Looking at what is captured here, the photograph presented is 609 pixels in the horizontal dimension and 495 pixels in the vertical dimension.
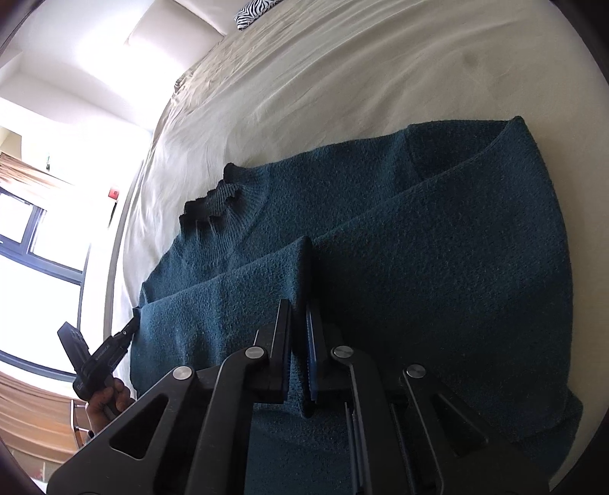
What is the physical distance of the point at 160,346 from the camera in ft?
0.754

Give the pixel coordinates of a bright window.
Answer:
[38, 248]

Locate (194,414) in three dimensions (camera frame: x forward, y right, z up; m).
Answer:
(0.055, -0.035, -0.055)

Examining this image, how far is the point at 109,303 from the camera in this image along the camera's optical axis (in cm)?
102.1

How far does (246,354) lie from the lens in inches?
3.11

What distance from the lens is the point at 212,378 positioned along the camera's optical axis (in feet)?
0.229

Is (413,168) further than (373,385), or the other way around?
(413,168)

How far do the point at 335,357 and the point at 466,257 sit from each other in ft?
0.252

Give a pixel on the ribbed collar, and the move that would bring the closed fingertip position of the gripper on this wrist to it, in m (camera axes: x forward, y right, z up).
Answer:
[213, 201], offset (0.113, -0.099, 0.083)

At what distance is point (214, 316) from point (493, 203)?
0.205 meters

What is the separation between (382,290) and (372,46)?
0.724 feet

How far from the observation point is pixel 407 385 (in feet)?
0.198

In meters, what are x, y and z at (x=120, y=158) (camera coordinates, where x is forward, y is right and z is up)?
(1.500, -1.593, 0.741)

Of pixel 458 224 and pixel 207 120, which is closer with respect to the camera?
pixel 458 224

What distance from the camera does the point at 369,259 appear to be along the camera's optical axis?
0.124 m

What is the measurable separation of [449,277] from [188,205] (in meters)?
0.276

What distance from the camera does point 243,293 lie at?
166 millimetres

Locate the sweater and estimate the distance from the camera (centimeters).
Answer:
[437,266], 10.1 centimeters

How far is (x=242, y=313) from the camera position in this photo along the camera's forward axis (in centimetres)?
16.2

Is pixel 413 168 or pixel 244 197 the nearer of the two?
pixel 413 168
